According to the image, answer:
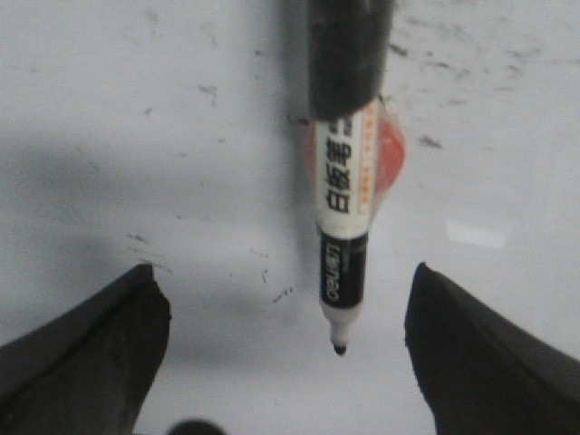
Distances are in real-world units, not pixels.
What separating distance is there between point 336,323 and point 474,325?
6.4 centimetres

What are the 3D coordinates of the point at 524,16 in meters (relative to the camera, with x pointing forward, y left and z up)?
(0.114, -0.059, 0.046)

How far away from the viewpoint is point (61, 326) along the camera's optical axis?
0.268ft

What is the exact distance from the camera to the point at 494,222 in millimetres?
150

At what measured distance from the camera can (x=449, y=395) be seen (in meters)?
0.092

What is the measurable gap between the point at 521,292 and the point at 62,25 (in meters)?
0.176

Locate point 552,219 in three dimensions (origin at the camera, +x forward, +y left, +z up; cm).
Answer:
(14.7, -8.6, -0.7)

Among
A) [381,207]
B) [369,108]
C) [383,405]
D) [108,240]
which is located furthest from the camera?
[383,405]

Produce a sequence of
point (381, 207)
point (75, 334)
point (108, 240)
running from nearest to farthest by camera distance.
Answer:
1. point (75, 334)
2. point (381, 207)
3. point (108, 240)

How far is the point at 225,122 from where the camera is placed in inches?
5.45

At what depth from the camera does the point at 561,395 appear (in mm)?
64

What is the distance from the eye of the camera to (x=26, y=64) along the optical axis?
0.438ft

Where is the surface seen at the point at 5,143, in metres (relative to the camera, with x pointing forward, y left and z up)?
(0.150, 0.096, 0.018)

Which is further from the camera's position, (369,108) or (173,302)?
(173,302)

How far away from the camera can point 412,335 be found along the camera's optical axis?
0.361ft

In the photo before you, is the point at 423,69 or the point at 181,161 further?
the point at 181,161

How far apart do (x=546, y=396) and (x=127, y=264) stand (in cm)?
15.3

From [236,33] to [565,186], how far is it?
0.110 meters

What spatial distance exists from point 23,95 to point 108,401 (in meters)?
0.101

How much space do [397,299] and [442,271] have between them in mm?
22

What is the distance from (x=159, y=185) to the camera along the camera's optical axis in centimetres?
15.5

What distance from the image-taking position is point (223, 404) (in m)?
0.237
